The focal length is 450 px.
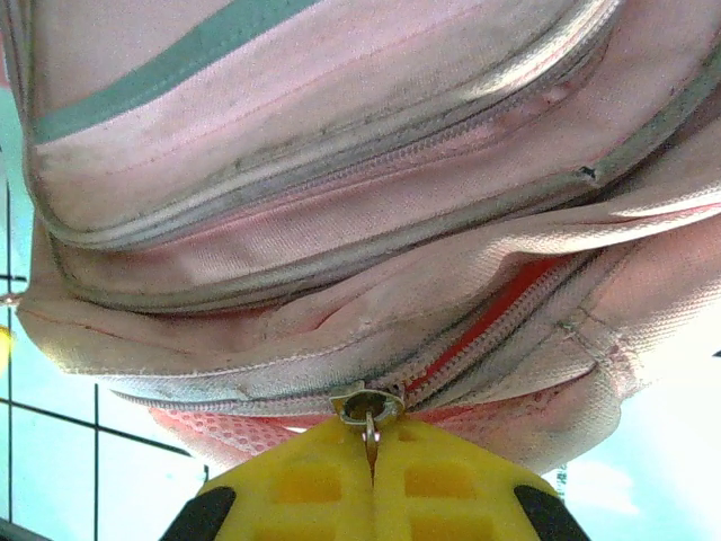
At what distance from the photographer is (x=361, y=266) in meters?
0.110

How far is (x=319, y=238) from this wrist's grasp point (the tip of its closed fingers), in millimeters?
51

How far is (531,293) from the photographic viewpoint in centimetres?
8.9

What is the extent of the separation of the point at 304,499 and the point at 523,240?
6.0cm

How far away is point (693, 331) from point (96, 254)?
178 mm

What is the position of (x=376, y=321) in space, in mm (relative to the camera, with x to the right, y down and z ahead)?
(3, 9, 89)

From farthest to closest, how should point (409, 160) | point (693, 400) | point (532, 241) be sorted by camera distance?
point (693, 400) > point (409, 160) > point (532, 241)

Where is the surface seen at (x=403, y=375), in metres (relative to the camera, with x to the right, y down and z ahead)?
(0.009, 0.020, 0.090)

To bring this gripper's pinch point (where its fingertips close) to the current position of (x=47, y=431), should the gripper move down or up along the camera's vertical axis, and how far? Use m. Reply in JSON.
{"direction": "down", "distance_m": 0.084}

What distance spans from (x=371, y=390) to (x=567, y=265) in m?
0.047

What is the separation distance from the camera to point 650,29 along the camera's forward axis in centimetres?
9.3

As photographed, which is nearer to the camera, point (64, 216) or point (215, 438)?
point (215, 438)

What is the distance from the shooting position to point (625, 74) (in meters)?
0.094

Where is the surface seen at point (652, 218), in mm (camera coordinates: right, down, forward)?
(54, -11, 82)

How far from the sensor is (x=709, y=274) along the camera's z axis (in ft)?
0.283

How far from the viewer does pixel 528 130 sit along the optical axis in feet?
0.326

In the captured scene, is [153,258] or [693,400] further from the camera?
[693,400]

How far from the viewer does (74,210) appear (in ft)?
0.522

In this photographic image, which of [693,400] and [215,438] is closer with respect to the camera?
[215,438]

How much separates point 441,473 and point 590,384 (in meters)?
0.037

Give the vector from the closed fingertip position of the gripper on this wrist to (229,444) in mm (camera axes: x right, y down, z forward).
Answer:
(-37, 11, 25)

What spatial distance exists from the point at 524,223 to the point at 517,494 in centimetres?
4.8

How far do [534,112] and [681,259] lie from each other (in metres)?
0.043

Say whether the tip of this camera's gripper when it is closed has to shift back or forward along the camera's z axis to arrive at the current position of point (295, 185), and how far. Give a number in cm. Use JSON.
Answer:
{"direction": "forward", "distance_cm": 2.6}

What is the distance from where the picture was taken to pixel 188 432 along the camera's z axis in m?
0.124

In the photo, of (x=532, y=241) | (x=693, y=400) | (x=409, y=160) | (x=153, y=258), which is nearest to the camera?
(x=532, y=241)

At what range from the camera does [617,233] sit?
8.1 centimetres
